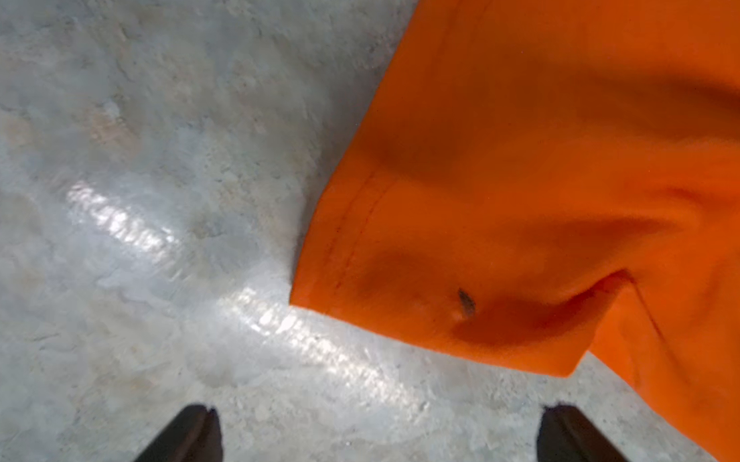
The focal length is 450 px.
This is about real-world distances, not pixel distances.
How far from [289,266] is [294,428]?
5.3cm

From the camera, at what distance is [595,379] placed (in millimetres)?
172

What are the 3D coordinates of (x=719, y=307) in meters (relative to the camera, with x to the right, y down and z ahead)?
(0.130, 0.026, 0.168)

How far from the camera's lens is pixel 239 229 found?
131mm

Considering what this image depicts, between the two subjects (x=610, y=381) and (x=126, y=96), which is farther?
(x=610, y=381)

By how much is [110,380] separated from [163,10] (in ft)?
0.33

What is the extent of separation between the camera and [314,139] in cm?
12.6

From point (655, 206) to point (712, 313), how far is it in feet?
0.18

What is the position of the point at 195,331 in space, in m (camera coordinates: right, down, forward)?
(-0.051, 0.027, 0.139)

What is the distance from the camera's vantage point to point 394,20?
0.390ft

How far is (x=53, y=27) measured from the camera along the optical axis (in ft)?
0.35

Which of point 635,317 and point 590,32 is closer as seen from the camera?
point 590,32

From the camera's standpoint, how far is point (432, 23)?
4.74 inches

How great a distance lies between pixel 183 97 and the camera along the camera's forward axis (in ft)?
0.38

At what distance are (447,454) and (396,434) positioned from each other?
0.02 m

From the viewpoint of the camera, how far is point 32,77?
11.0cm

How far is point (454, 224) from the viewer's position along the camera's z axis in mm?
141

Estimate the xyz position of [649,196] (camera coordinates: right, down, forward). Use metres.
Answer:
(0.091, -0.011, 0.145)

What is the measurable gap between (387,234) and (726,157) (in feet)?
0.37

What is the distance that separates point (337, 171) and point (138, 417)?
0.302 feet

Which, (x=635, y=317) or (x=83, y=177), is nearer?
(x=83, y=177)
